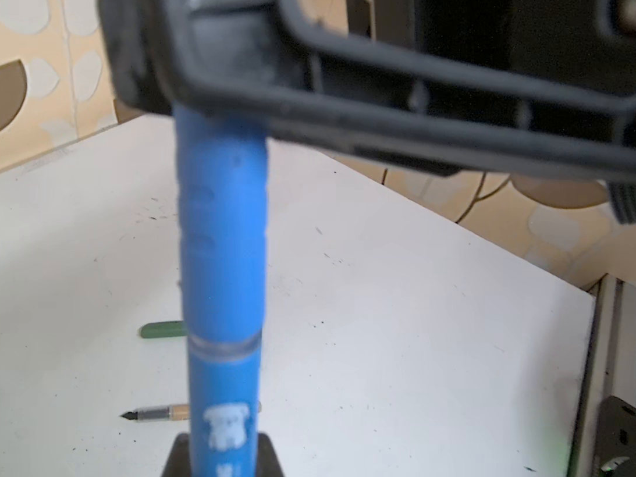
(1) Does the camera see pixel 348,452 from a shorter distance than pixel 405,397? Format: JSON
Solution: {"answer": true}
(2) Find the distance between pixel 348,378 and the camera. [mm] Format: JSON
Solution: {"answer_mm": 407}
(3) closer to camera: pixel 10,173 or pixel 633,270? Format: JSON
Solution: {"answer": "pixel 10,173"}
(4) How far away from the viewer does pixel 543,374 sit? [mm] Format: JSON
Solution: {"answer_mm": 482}
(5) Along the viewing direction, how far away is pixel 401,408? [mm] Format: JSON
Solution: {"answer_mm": 402}
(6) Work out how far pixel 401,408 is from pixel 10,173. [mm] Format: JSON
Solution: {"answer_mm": 567}
